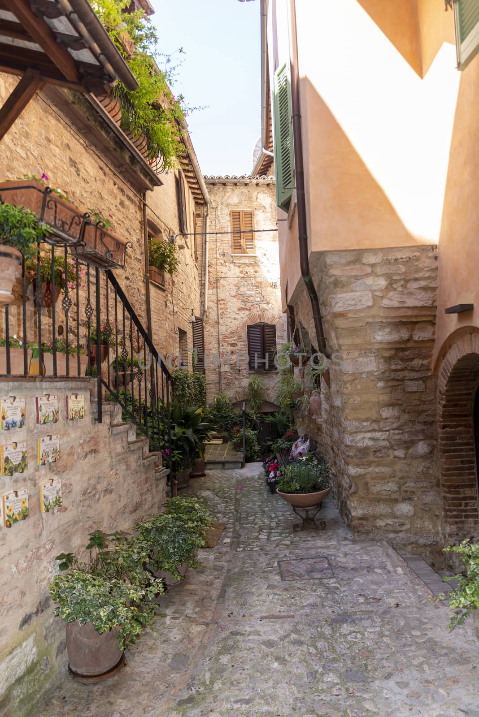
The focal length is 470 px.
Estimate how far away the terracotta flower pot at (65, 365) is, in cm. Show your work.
Edges: (43, 362), (87, 363)
Physical size ≈ 30.9 cm
Size in the image = √((87 − 43)² + (363 − 362)²) = 44 px
Depth = focal length × physical size / size in the image = 470 × 30.9 / 44 = 330.1 cm
